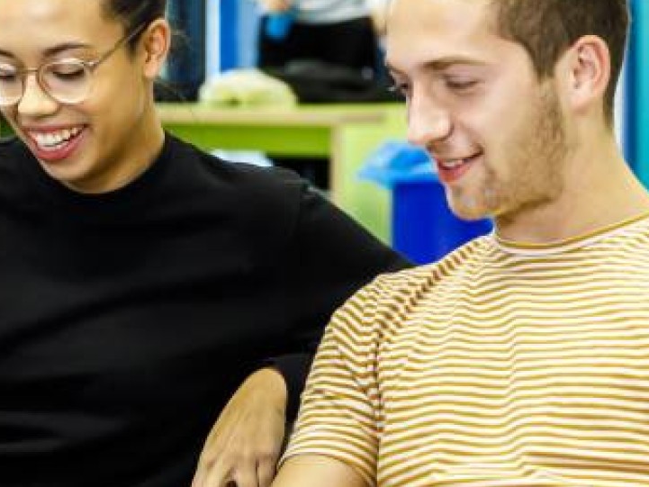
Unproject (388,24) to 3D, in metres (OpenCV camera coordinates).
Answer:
(0.05, -0.16, 1.51)

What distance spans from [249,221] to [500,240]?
0.37 meters

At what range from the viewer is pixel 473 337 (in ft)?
4.89

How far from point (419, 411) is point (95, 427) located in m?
0.40

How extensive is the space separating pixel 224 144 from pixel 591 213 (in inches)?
145

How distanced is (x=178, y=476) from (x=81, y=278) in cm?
19

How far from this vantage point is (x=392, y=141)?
14.2 feet

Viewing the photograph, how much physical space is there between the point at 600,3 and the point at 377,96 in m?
3.72

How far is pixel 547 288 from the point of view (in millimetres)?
1473

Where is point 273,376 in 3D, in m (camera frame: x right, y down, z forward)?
(-0.04, 0.11, 1.73)

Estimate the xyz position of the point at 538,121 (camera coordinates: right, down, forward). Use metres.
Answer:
(0.15, -0.08, 1.46)

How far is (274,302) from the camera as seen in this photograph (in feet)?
6.05

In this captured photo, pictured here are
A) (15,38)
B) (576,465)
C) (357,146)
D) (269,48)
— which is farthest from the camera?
(269,48)

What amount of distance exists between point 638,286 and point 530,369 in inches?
3.6

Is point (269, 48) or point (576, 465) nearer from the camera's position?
point (576, 465)

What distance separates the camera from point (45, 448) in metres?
1.80

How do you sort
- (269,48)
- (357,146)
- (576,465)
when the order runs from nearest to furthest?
(576,465) < (357,146) < (269,48)

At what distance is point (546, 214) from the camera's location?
1488mm

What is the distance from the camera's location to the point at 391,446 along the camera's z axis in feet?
4.98

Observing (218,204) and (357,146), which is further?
(357,146)

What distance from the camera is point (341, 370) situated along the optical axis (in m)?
1.59

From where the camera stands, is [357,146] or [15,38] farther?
[357,146]

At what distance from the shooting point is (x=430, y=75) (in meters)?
1.46
